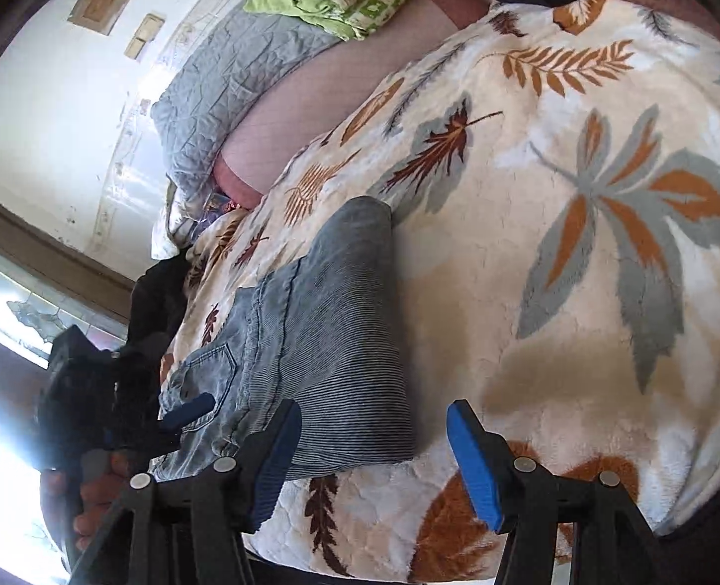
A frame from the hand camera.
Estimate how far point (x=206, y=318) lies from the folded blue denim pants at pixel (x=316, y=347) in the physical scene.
About 45.6 centimeters
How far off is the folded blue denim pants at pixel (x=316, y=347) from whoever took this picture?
About 18.1 centimeters
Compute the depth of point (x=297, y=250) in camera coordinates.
About 35.9 centimeters
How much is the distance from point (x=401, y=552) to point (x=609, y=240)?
About 18.3 centimeters
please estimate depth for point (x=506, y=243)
About 14.9 centimeters
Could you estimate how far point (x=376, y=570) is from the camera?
About 11.6 centimeters
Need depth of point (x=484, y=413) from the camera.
About 11.8 centimeters
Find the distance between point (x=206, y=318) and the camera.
About 54.4 centimeters
